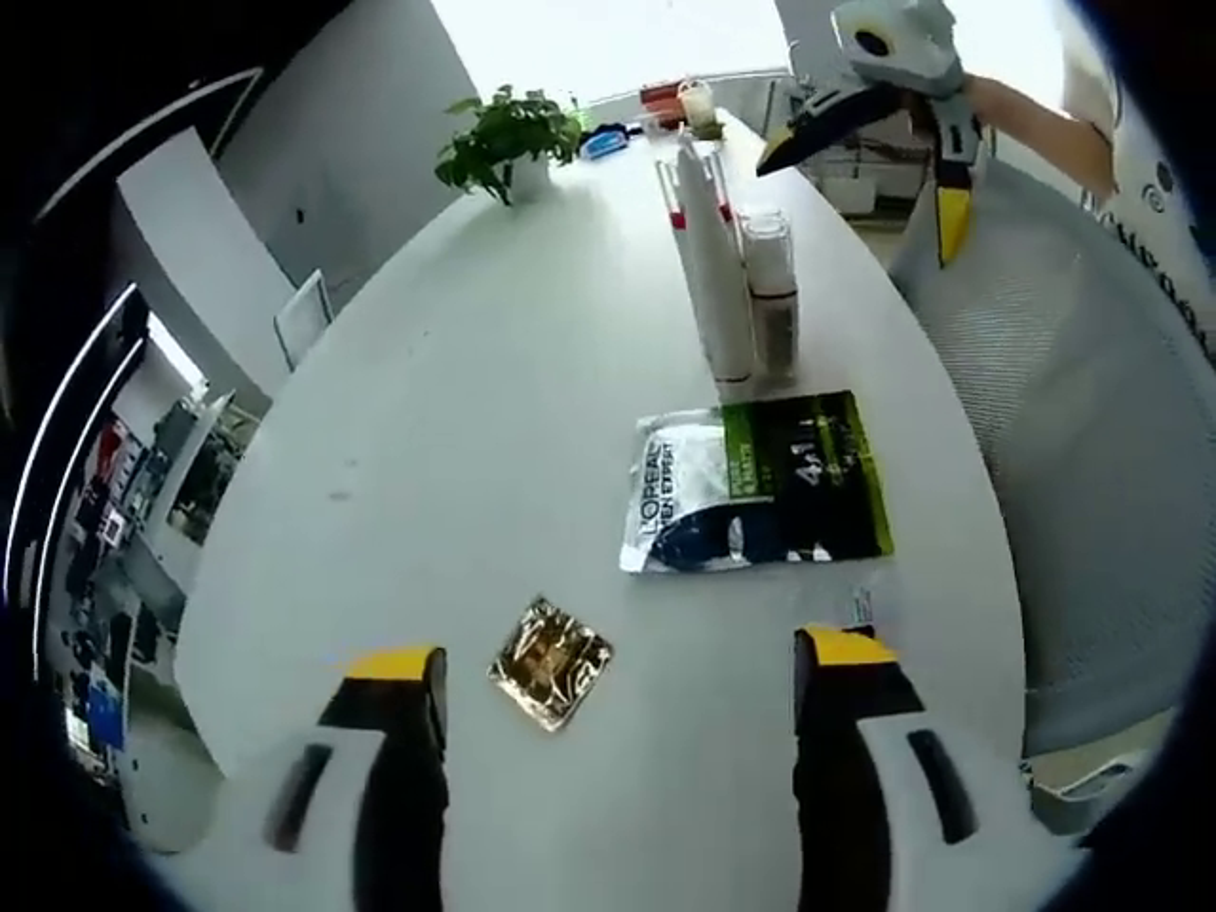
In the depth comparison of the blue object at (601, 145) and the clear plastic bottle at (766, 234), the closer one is the clear plastic bottle.
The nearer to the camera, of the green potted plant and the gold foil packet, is the gold foil packet.
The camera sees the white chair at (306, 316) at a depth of 900 millimetres.
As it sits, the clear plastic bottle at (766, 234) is 119 millimetres tall.
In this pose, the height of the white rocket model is 167 millimetres.
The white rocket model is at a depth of 178 millimetres.
